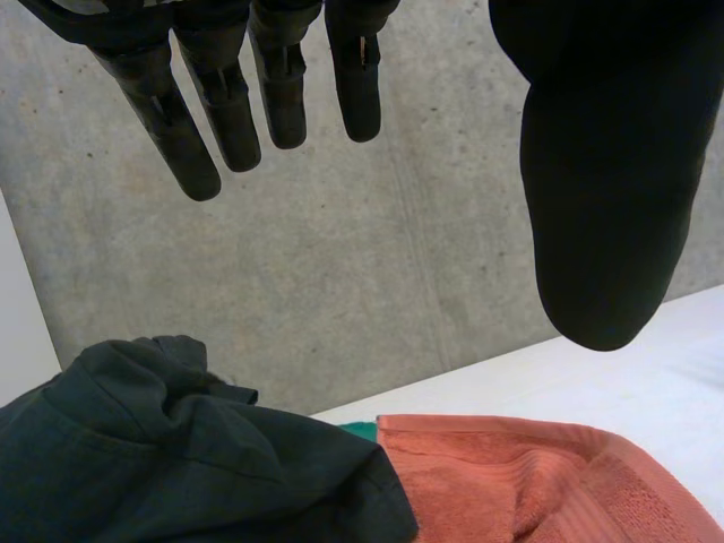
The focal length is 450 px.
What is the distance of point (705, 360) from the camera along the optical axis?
548 mm

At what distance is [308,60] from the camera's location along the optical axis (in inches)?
26.61

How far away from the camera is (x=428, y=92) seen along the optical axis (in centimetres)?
71.1

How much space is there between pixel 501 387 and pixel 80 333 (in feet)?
2.028

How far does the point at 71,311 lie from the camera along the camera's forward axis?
0.647m

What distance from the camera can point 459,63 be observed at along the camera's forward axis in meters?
0.717

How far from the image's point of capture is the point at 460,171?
730mm

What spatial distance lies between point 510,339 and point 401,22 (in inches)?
21.74

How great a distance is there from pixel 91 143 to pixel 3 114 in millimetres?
115

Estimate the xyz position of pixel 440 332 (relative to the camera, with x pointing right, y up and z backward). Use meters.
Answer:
(0.129, -0.095, -0.744)

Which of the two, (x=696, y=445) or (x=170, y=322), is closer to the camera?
(x=696, y=445)

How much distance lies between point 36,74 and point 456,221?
65.1cm

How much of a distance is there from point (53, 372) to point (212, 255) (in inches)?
10.68

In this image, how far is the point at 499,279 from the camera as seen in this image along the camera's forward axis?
75.5 cm

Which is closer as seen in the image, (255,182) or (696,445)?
(696,445)

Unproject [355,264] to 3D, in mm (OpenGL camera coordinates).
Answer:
(-12, 18, -711)

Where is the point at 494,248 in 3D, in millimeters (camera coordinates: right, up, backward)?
(222, 46, -749)

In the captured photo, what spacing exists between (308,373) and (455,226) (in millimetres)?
339

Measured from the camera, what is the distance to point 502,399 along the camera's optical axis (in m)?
0.589

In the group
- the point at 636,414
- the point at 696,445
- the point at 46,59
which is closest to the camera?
the point at 696,445

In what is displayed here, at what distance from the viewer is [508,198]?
74.7 centimetres

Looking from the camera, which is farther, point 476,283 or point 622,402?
point 476,283

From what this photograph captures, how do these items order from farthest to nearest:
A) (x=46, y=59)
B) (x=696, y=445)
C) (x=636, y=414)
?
(x=46, y=59)
(x=636, y=414)
(x=696, y=445)
